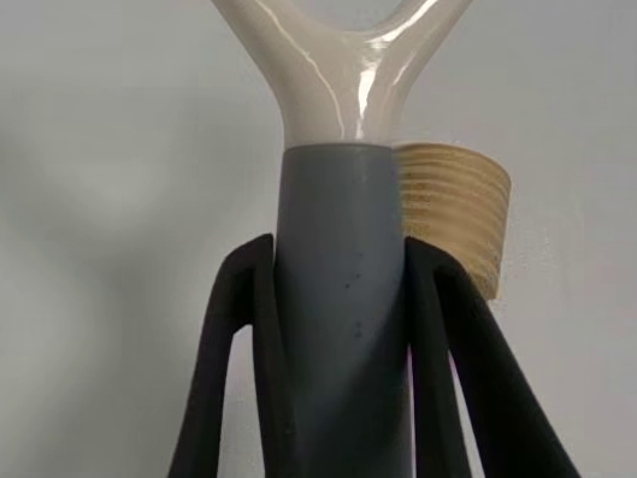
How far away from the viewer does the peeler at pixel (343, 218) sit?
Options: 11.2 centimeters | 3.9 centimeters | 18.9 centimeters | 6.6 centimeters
11.2 centimeters
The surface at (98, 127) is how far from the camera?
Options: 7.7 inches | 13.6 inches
7.7 inches
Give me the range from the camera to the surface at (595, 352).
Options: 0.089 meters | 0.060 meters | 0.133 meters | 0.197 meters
0.197 meters
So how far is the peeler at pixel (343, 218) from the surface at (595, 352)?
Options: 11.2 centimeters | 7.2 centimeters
11.2 centimeters
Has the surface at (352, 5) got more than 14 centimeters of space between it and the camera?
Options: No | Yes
Yes
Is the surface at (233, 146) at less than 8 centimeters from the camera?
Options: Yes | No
No
